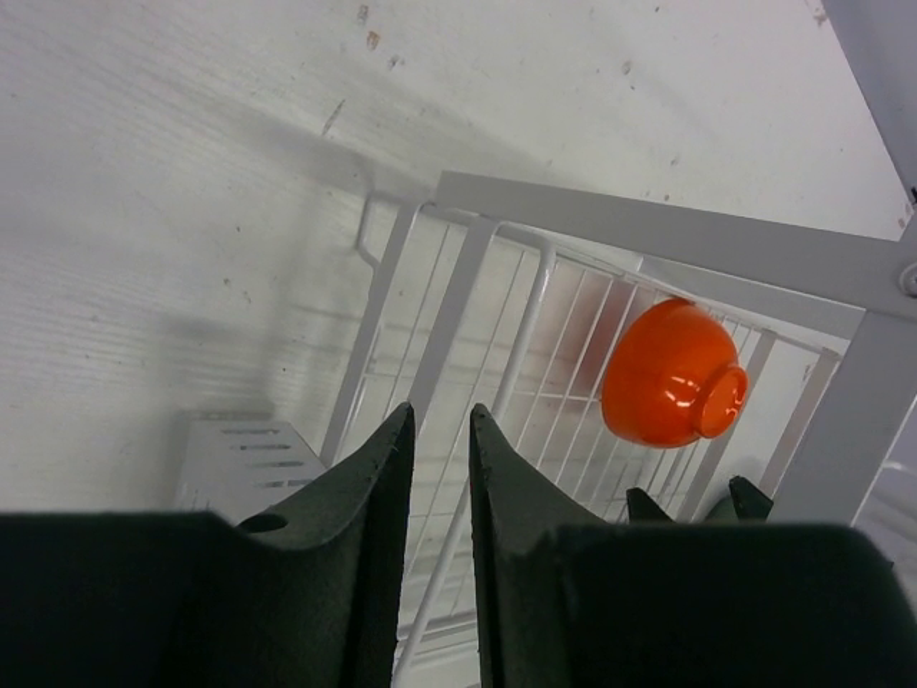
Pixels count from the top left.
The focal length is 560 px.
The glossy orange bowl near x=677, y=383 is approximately 9.3 centimetres in width.
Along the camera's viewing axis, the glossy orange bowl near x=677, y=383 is 35.2 centimetres out.
